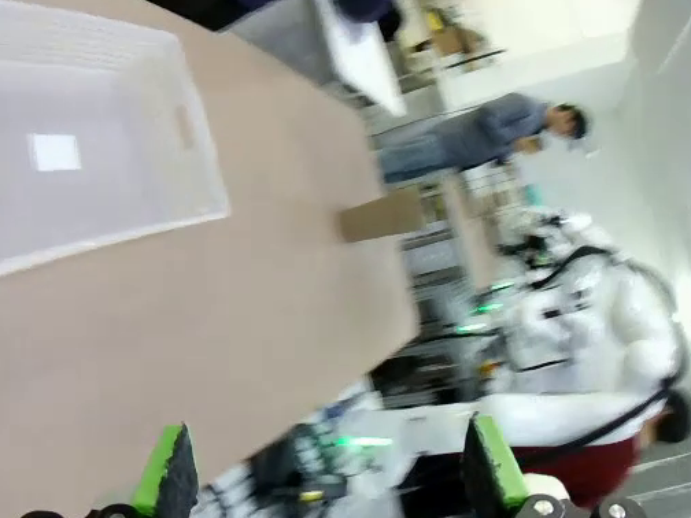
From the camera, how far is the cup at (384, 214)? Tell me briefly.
Looks like 93.1 cm.
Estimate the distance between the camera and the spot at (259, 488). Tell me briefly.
I'd estimate 73.2 cm.
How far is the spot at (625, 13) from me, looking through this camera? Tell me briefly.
I'd say 350.5 cm.
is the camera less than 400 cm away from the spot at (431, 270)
Yes
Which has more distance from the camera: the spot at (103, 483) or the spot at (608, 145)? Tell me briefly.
The spot at (608, 145) is more distant.
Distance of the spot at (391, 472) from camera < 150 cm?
Yes
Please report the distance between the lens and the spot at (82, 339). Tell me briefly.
Roughly 38.3 cm from the viewpoint.
